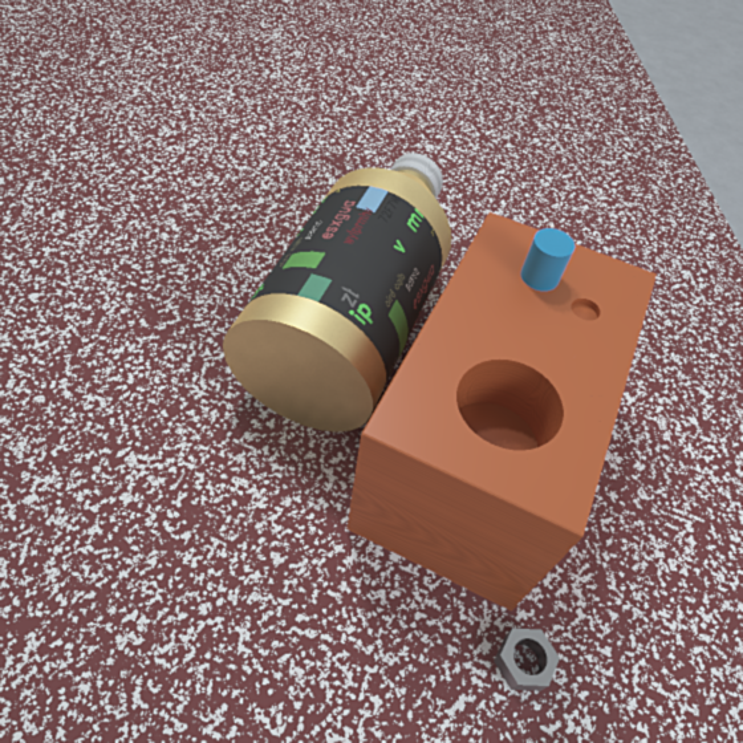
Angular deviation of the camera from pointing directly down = 36 deg
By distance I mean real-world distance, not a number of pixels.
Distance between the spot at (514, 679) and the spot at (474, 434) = 0.095 metres
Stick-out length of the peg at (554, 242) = 0.018 metres
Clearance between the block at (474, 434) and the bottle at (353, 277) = 0.009 metres
